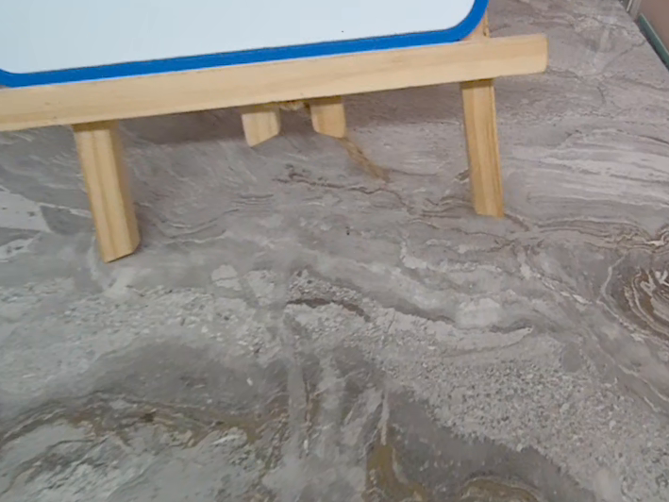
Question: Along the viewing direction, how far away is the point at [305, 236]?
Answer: 345 mm

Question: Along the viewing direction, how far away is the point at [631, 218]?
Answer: 347 mm

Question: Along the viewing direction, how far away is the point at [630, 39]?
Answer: 454 mm

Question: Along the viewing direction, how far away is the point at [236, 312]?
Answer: 319 mm

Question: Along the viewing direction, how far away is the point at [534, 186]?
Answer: 363 mm

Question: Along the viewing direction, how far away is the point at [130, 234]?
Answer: 327 mm

